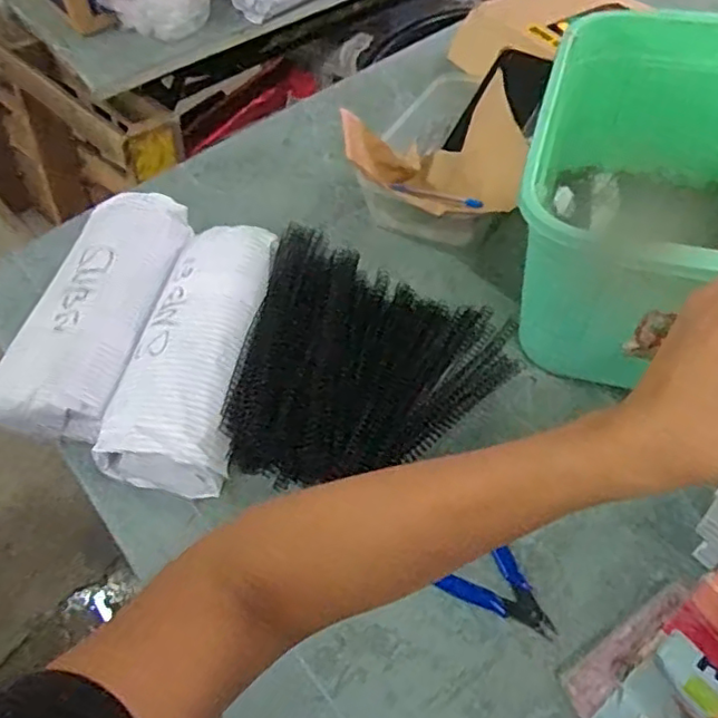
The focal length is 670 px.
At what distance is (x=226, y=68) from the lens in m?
1.498

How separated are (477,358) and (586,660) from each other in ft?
0.909

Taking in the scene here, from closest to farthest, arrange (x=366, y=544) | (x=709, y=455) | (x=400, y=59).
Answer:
1. (x=709, y=455)
2. (x=366, y=544)
3. (x=400, y=59)

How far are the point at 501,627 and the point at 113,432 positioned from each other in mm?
340

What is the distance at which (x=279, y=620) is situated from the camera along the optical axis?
1.045ft

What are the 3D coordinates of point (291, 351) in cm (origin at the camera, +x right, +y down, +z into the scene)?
(-5.9, -0.6, 59.2)

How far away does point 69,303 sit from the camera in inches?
24.55

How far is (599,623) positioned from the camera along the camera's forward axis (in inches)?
19.38

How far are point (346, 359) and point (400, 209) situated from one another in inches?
8.62

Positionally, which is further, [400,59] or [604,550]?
[400,59]

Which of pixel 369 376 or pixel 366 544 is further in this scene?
pixel 369 376

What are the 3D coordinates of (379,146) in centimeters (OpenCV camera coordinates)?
(2.2, -23.0, 72.9)

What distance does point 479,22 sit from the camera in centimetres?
84.4

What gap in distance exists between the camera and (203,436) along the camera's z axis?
541mm

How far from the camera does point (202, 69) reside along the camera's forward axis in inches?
57.51

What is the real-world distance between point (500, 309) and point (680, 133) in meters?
0.284

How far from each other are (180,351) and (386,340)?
0.187 m

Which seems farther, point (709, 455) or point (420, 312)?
point (420, 312)

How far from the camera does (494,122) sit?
2.272 feet

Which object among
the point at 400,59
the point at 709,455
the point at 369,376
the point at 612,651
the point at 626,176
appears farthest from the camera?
the point at 400,59

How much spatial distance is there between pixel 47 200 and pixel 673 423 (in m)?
2.114

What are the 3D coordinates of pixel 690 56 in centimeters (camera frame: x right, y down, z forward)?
(32.2, -29.3, 65.4)

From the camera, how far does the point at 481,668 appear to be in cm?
48.3
